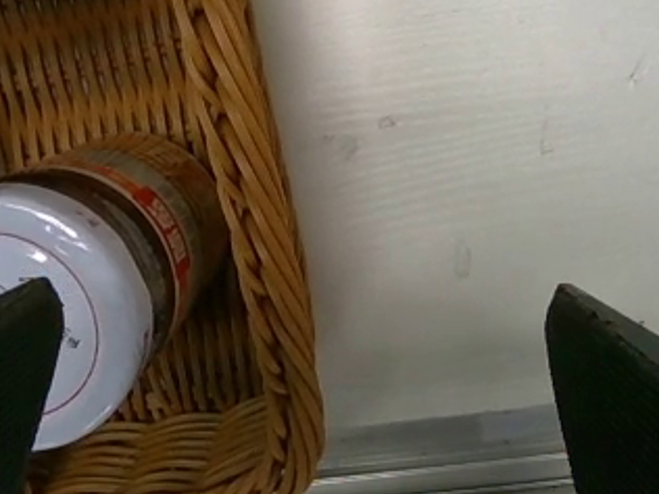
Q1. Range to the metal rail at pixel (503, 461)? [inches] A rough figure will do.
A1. 12

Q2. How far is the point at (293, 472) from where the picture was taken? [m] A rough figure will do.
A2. 0.23

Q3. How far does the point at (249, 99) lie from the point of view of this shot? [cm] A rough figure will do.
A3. 21

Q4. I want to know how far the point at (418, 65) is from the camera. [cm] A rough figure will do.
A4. 26

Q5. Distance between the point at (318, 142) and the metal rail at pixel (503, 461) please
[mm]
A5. 132

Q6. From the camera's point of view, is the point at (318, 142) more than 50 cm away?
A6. no

